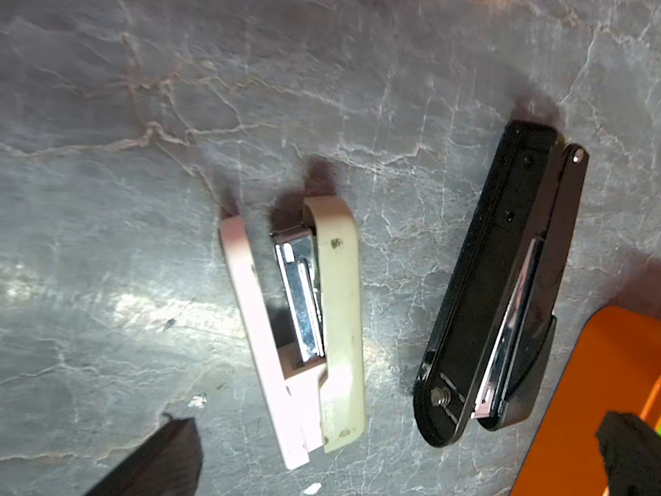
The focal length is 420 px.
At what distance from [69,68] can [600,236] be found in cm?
26.3

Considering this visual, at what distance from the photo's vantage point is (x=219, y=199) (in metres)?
0.174

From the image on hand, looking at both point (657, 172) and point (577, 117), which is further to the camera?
point (657, 172)

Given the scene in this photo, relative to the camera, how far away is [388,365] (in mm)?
223

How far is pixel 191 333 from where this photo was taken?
0.624 feet

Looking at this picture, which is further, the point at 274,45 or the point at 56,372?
the point at 56,372

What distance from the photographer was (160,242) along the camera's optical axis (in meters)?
0.175

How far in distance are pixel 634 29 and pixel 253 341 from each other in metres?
0.234

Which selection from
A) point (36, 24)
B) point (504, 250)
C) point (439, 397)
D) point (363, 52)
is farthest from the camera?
point (439, 397)

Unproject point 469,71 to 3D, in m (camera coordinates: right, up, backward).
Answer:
(0.063, 0.075, -0.178)

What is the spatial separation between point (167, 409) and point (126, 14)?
145 mm

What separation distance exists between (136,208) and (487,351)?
154mm

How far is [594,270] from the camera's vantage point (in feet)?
0.785

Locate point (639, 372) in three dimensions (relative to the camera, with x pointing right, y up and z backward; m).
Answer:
(0.168, -0.063, -0.213)

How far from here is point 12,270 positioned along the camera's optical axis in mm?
167

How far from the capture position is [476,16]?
0.559 feet

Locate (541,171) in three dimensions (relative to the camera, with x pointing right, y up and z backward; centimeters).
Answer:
(9.4, 3.2, -17.4)

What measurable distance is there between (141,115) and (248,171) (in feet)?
0.130

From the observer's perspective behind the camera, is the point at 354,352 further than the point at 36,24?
Yes

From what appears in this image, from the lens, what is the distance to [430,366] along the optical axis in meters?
0.221

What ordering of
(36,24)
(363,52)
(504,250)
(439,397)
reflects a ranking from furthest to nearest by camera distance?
(439,397)
(504,250)
(363,52)
(36,24)

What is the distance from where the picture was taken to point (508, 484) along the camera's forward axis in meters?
0.280

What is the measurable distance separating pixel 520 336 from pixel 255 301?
13.1 cm
